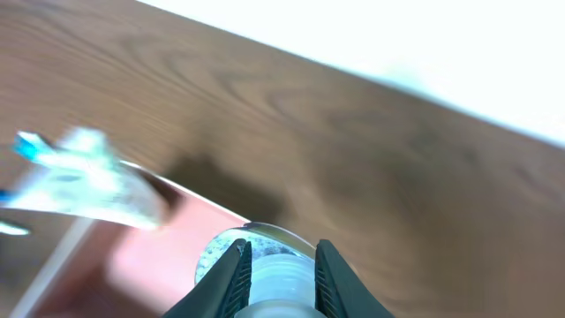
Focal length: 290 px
Prompt: i need the depth for the spot at (485,41)
Options: 347 mm | 172 mm
Response: 347 mm

Prompt: i need the depth for the spot at (173,235)
Options: 770 mm | 399 mm
Response: 399 mm

Prompt: i need the depth for the spot at (534,108)
Options: 408 mm | 186 mm
Response: 408 mm

Prompt: i need the depth for the spot at (333,148)
Options: 451 mm | 924 mm | 1323 mm | 645 mm
Response: 451 mm

Prompt: i need the depth for the spot at (442,292)
Options: 94 mm | 763 mm | 379 mm | 189 mm
Response: 379 mm

